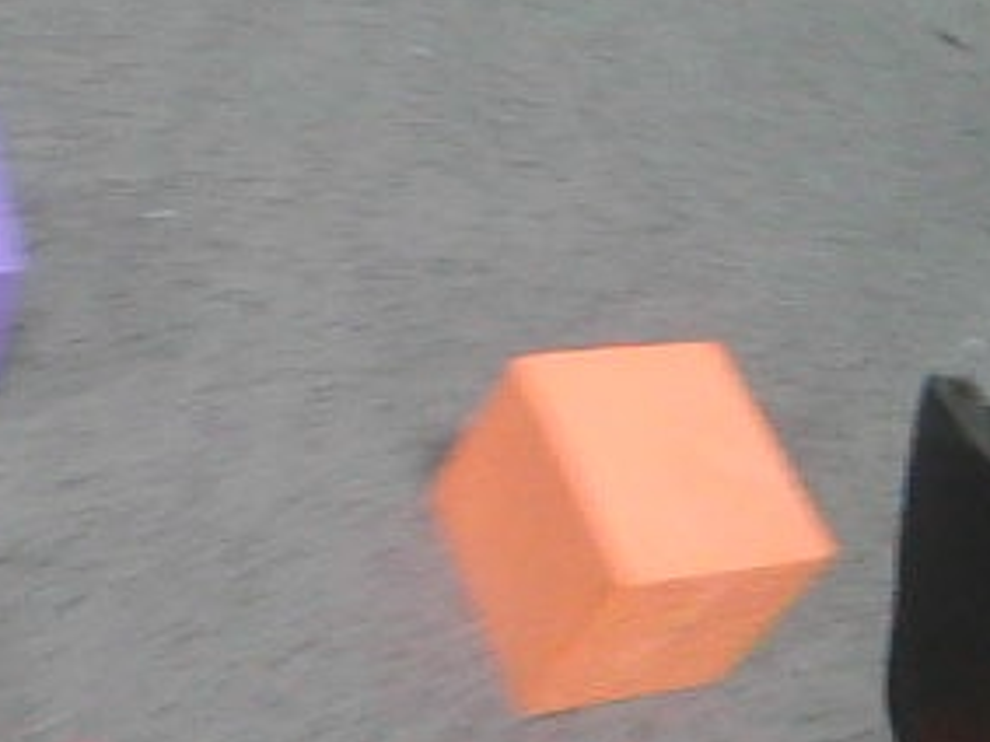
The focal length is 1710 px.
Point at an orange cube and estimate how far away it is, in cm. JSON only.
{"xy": [627, 516], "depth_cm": 38.3}
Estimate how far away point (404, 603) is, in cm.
42.1
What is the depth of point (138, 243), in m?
0.481
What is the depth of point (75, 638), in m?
0.386
